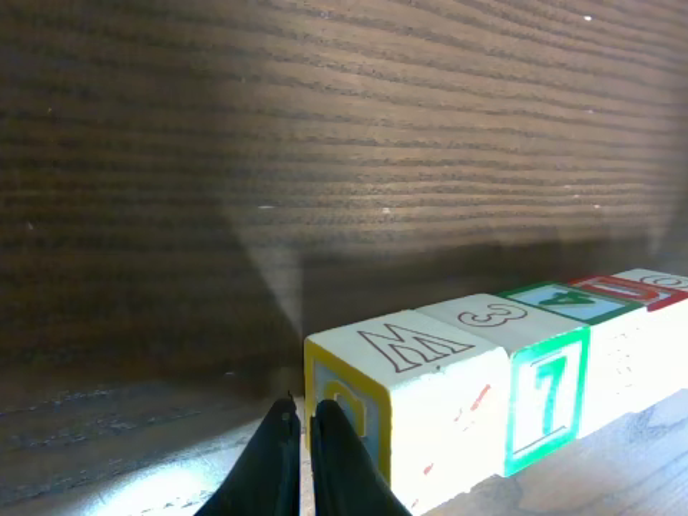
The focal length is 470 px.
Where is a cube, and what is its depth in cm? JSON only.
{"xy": [543, 338], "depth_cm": 9.7}
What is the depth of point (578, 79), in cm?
13.9
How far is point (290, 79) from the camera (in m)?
0.091
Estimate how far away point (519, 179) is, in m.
0.133
